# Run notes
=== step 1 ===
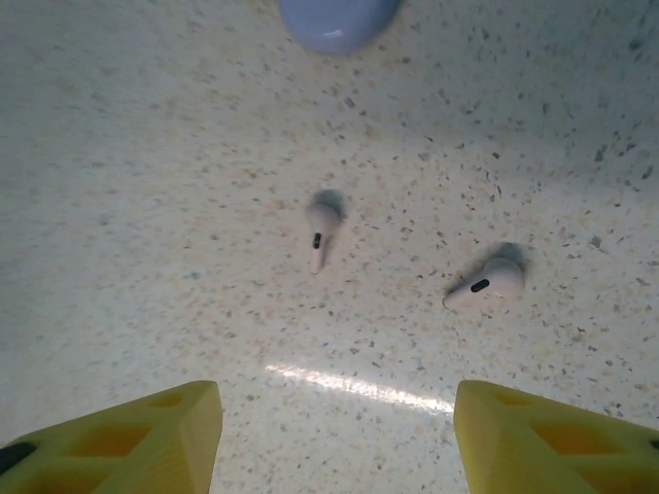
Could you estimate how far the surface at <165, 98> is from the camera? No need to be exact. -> 210 mm
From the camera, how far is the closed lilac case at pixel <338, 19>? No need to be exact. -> 151 mm
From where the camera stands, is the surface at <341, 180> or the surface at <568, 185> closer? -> the surface at <568, 185>
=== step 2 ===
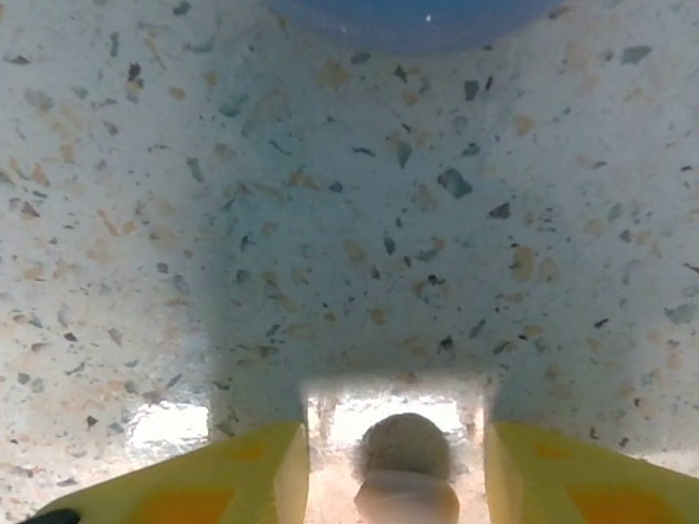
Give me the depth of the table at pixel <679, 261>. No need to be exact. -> 80 mm
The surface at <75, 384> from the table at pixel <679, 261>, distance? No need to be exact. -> 95 mm
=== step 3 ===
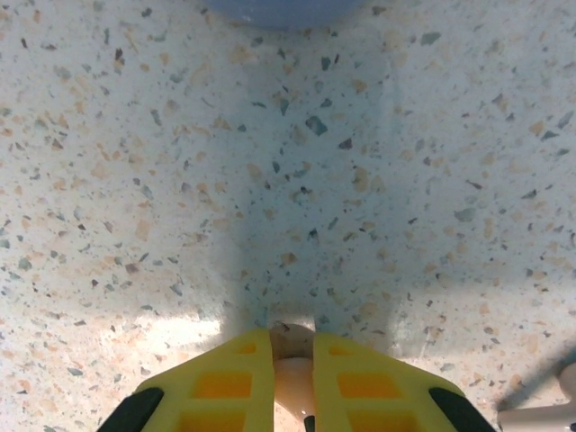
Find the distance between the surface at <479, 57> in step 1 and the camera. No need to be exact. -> 152 mm
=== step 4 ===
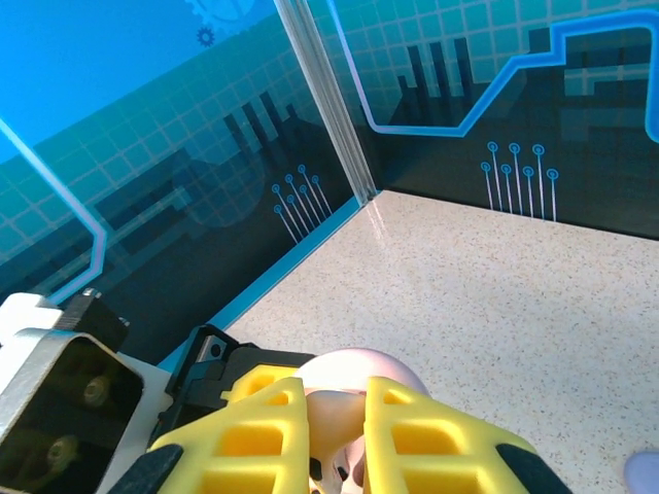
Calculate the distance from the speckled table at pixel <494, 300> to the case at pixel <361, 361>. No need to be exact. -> 502 mm
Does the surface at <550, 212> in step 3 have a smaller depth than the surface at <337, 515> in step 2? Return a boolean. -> true
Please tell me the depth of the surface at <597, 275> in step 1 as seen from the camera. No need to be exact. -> 150 mm
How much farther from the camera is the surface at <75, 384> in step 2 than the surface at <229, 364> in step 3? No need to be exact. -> 22 mm
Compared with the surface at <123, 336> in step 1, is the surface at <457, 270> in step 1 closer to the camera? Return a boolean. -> true
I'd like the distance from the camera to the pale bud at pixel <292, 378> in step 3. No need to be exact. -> 89 mm
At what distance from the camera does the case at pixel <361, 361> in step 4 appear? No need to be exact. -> 119 mm
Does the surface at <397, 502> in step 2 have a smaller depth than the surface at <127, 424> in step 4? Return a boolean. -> true
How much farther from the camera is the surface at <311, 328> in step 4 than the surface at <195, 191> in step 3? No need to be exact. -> 581 mm
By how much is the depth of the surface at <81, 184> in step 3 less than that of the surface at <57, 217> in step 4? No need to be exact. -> 520 mm
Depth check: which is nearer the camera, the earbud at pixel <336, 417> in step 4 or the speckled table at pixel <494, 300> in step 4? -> the earbud
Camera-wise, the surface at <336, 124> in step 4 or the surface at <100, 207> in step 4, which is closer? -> the surface at <100, 207> in step 4
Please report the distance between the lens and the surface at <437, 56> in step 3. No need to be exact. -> 71 mm
